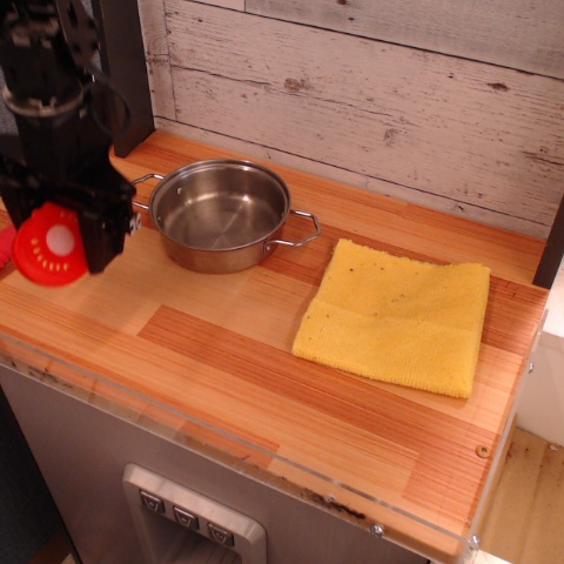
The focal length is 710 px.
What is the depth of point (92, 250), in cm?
41.6
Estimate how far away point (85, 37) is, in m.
0.360
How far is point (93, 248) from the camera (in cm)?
41.3
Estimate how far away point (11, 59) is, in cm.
34.8
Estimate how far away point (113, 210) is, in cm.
40.3
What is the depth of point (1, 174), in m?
0.416
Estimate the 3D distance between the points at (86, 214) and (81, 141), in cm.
4.0
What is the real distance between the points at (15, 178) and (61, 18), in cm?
12.0
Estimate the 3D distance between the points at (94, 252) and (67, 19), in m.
0.133
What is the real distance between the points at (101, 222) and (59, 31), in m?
0.103
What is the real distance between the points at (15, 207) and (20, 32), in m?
0.114
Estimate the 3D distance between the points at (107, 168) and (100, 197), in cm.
1.7
